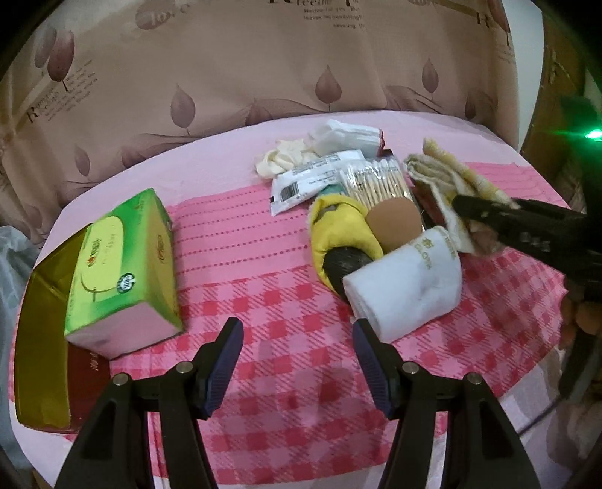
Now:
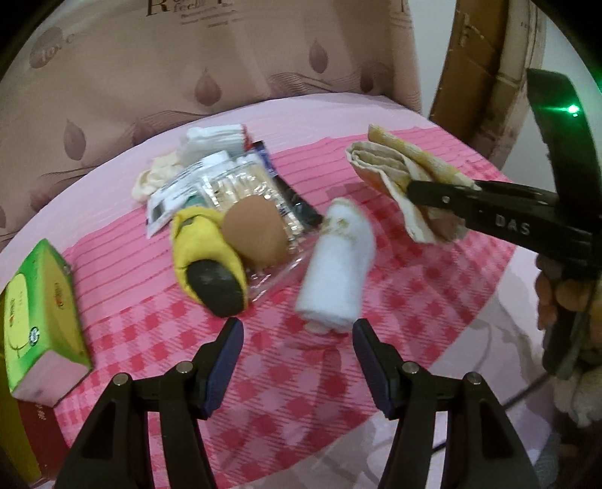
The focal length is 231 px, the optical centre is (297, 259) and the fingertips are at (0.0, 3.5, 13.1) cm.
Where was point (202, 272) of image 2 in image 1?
[344, 258]
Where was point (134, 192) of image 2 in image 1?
[260, 168]
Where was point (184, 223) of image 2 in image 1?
[327, 208]
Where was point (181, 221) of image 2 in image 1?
[323, 206]
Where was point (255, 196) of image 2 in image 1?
[404, 198]
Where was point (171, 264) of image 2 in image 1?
[301, 245]
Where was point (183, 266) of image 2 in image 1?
[324, 249]
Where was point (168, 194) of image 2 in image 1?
[302, 178]
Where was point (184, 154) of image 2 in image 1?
[322, 143]
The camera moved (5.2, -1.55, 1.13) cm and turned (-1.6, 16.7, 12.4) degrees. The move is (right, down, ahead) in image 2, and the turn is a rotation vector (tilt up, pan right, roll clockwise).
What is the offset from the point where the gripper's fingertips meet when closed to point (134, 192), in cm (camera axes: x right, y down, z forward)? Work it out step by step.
In image 1: (260, 168)
Lens distortion: too large to triangulate
Depth: about 20.4 cm
Right of the camera: about -18.2 cm
Down from the camera: about -7.4 cm
From the fingertips = (right, down, depth) - fingertips = (-18.2, -7.4, 20.4) - (0.0, 3.5, 13.1) = (-18.2, -10.9, 7.3) cm
Would closing now pinch that exact spot? no
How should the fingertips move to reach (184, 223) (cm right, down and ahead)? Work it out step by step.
In image 1: (327, 208)
Lens distortion: too large to triangulate
Depth: about 15.6 cm
Right of the camera: about -8.4 cm
Down from the camera: about -2.7 cm
From the fingertips = (right, down, depth) - fingertips = (-8.4, -2.7, 15.6) - (0.0, 3.5, 13.1) = (-8.4, -6.2, 2.5) cm
Would closing now pinch that exact spot? no
